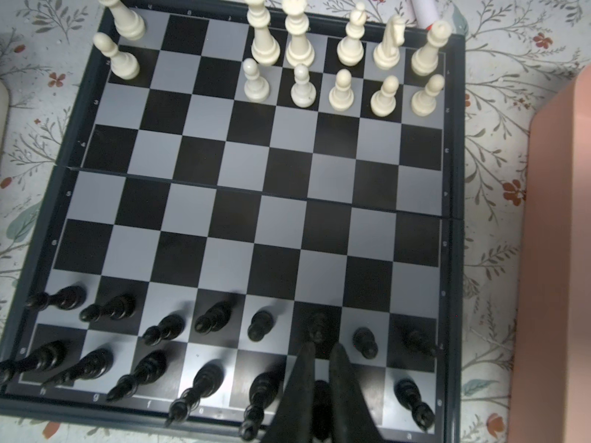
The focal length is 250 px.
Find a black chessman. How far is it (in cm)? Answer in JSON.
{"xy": [150, 368], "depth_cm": 12.6}
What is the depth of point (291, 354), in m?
0.136
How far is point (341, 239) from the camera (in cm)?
14.8
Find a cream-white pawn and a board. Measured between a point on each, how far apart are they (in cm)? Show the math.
Cream-white pawn: pixel (123, 60), depth ≈ 15.5 cm
Board: pixel (275, 207), depth ≈ 15.0 cm
Gap in the image plane ≈ 12.8 cm
Depth gap = 15.5 − 15.0 = 0.5 cm
Total distance = √(gap in the image plane² + depth gap²) = √(12.8² + 0.5²) = 12.8 cm
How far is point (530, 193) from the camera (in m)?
0.172
